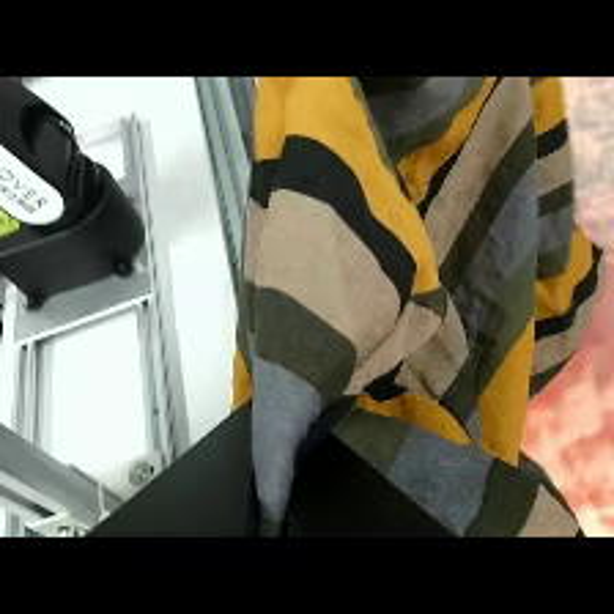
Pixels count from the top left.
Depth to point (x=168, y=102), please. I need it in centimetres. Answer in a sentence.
Point (x=168, y=102) is at a depth of 81.2 cm.
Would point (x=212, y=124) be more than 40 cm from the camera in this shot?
yes
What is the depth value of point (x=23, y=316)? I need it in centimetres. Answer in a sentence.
Point (x=23, y=316) appears at a camera distance of 65.1 cm.
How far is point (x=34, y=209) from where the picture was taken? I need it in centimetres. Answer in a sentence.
Point (x=34, y=209) appears at a camera distance of 56.6 cm.
